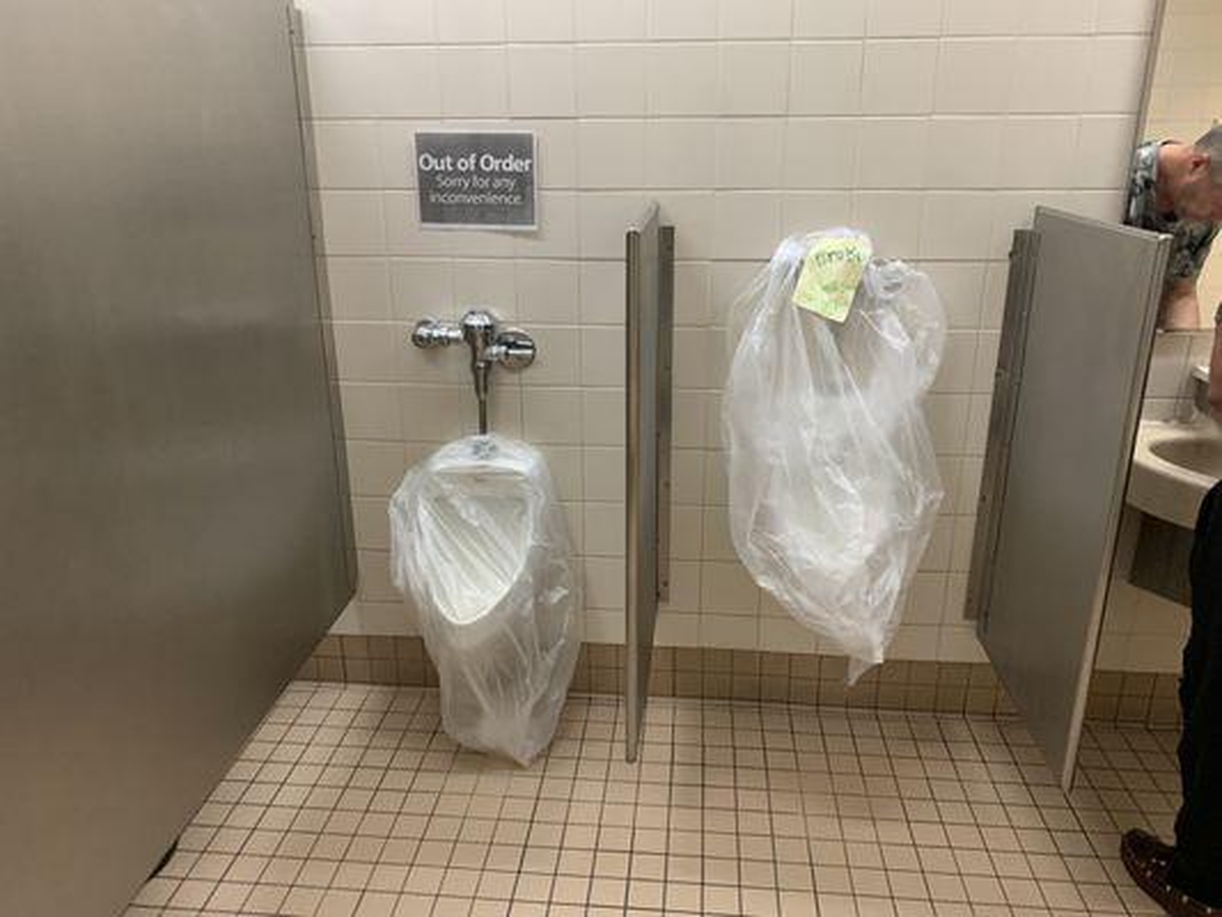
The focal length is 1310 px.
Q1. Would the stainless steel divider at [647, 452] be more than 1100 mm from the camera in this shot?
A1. Yes

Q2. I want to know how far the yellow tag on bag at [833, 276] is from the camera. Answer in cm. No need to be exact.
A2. 249 cm

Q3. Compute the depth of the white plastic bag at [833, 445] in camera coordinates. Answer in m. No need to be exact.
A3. 2.49 m

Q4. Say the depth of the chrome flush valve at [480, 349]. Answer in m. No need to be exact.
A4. 2.73 m

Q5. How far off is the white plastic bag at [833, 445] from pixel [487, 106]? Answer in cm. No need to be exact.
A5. 96 cm

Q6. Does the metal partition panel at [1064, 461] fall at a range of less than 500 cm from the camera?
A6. Yes

